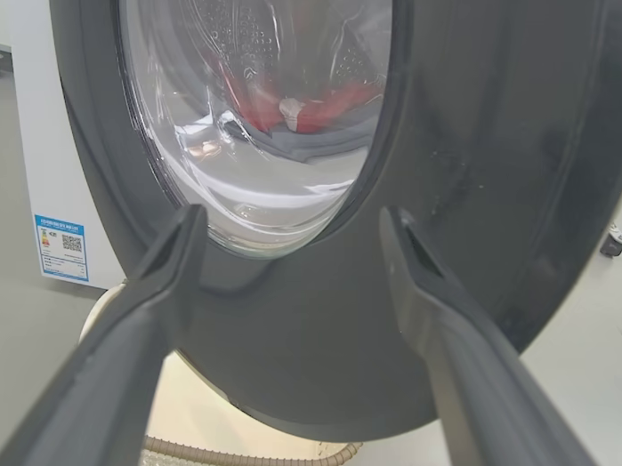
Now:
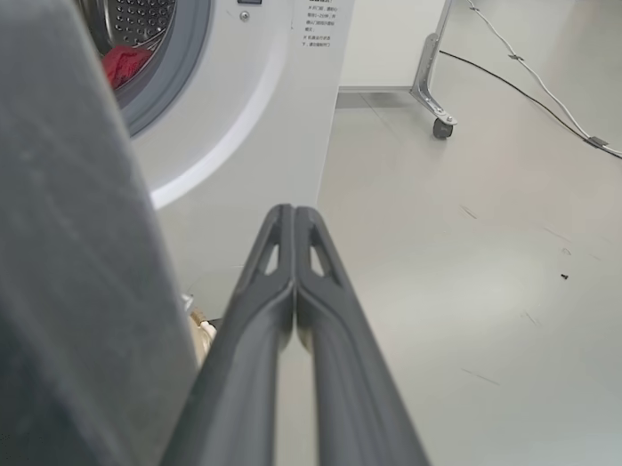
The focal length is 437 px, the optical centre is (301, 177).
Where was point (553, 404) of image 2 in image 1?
out of view
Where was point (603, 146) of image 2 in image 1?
out of view
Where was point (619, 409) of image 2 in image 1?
out of view
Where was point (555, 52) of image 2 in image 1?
out of view
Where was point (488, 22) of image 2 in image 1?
out of view
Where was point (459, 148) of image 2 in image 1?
out of view
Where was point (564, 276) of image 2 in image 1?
out of view
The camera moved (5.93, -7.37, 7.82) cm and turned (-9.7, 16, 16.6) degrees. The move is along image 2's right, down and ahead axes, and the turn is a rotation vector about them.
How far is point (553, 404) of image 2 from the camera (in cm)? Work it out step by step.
In image 1: out of view, so can't triangulate
Depth ≈ 61.1 cm
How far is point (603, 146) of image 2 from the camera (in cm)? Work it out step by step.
In image 1: out of view, so can't triangulate
Depth ≈ 131.1 cm
